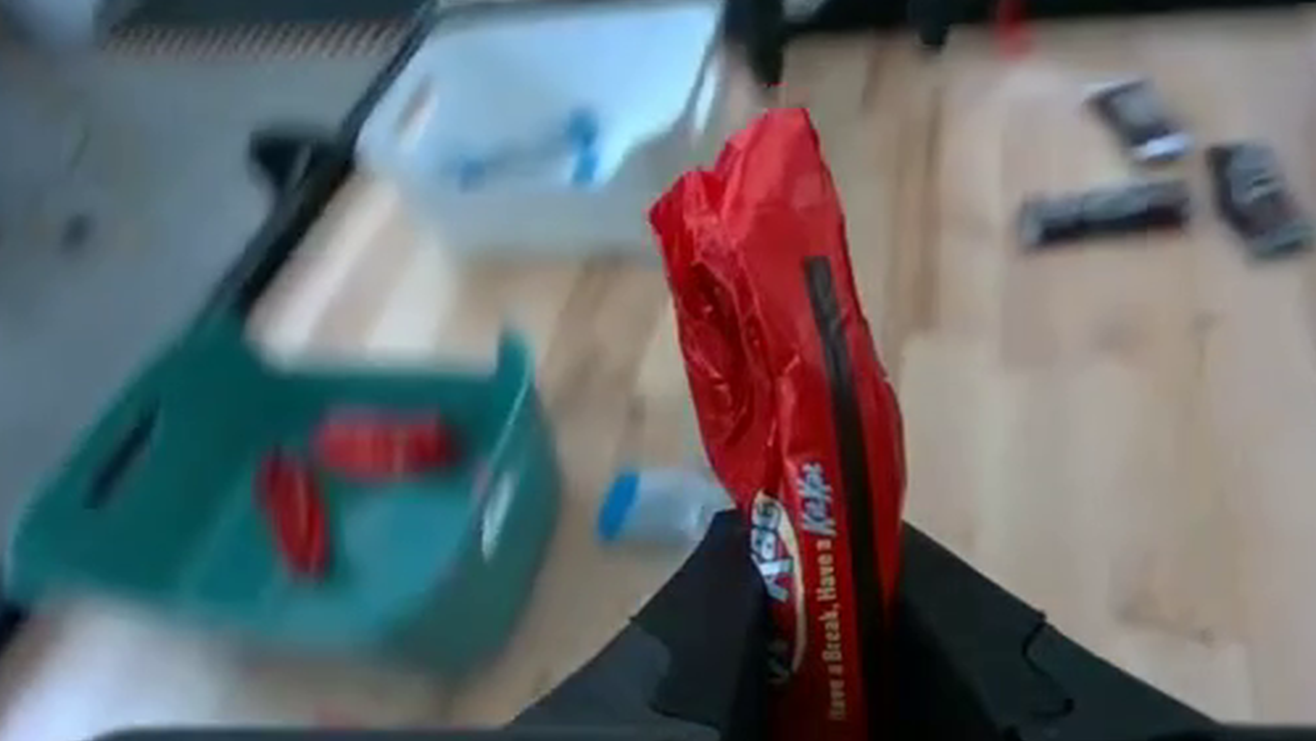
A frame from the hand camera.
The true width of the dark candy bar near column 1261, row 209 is 1.3 in.
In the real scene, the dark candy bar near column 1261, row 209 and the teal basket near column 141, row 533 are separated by 21.6 in, point to point.
